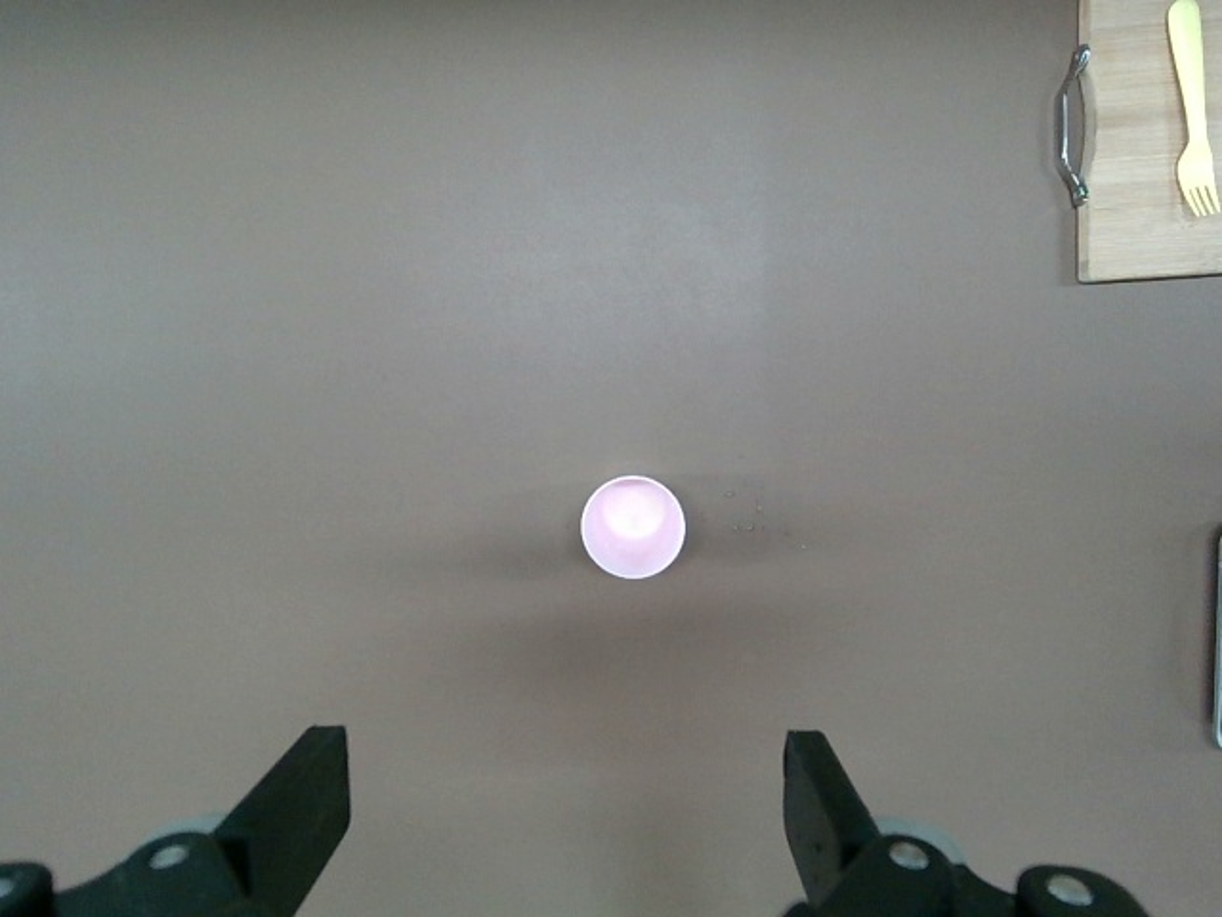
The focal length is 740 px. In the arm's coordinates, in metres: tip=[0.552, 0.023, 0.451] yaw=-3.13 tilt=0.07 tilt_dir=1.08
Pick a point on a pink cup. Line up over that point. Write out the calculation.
Pink cup: at (634, 526)
Spot straight below the gripper: (624, 457)
Error right in the image ≈ 0.008 m
Error up in the image ≈ -0.051 m
Image right, in the arm's axes = (cos(yaw), sin(yaw)) = (cos(-3.13), sin(-3.13)) = (-1.000, -0.012)
Image up, in the arm's axes = (-sin(yaw), cos(yaw)) = (0.012, -1.000)
Move = error right × image right + error up × image up = 0.008 × (-1.000, -0.012) + (-0.051) × (0.012, -1.000) = (-0.009, 0.051) m
New position = tip + move = (0.552, 0.023) + (-0.009, 0.051) = (0.543, 0.074) m
Length of the move = √((-0.009)² + 0.051²) = 0.052 m
Lined up already (within 0.02 m)? 0.052 ≥ 0.02, so no
